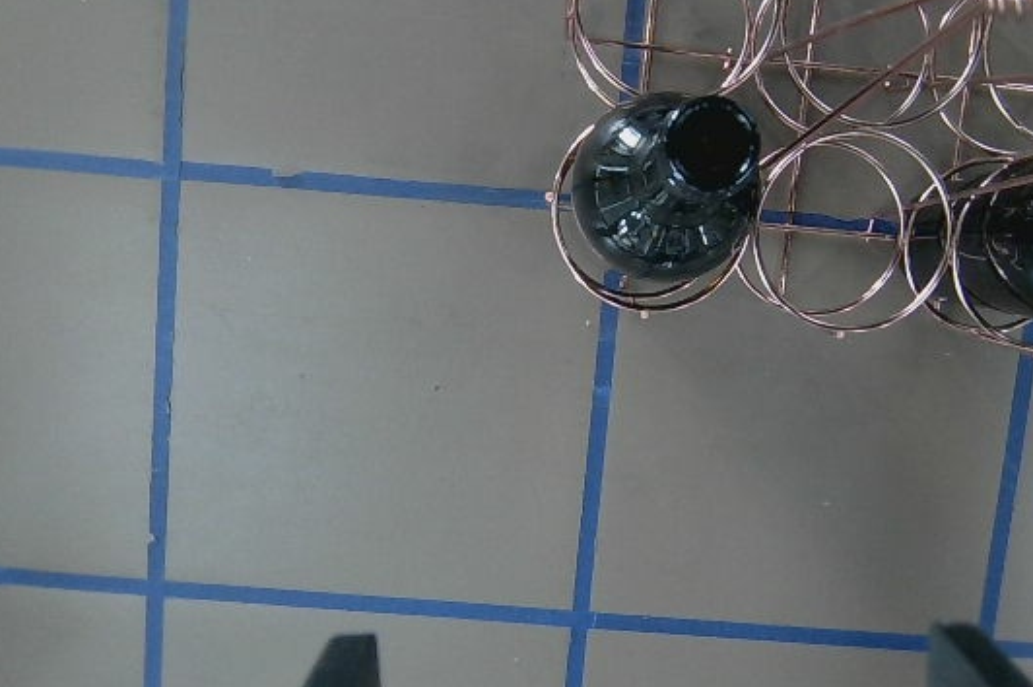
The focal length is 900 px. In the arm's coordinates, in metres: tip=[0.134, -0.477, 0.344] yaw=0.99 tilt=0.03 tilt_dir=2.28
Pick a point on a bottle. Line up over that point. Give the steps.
Bottle: pixel (665, 169)
Going straight down, the gripper lands at: (600, 379)
Error right in the picture ~ 0.013 m
Error up in the picture ~ 0.093 m
Picture right, in the arm's axes = (cos(yaw), sin(yaw)) = (cos(0.99), sin(0.99)) = (0.549, 0.836)
Picture up, in the arm's axes = (-sin(yaw), cos(yaw)) = (-0.836, 0.549)
Move = error right * picture right + error up * picture up = 0.013 * (0.549, 0.836) + 0.093 * (-0.836, 0.549) = (-0.071, 0.062) m
New position = tip + move = (0.134, -0.477) + (-0.071, 0.062) = (0.063, -0.415) m
Length of the move = sqrt((-0.071)**2 + 0.062**2) = 0.094 m
Lined up to begin with (within 0.02 m)? 0.094 >= 0.02, so no
